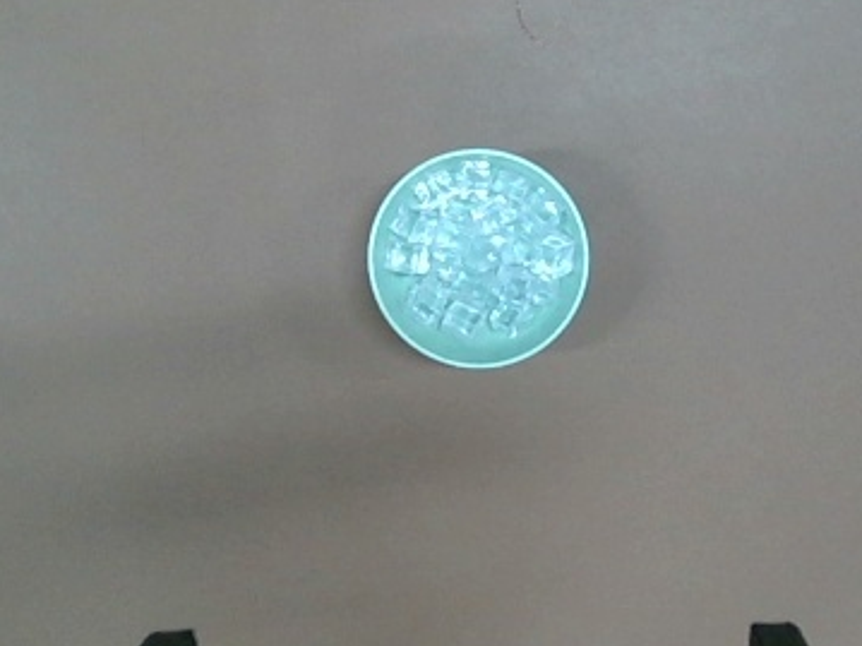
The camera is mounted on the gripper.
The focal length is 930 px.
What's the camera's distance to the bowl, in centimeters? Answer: 57.6 centimeters
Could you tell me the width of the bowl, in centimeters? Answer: 13.7 centimeters
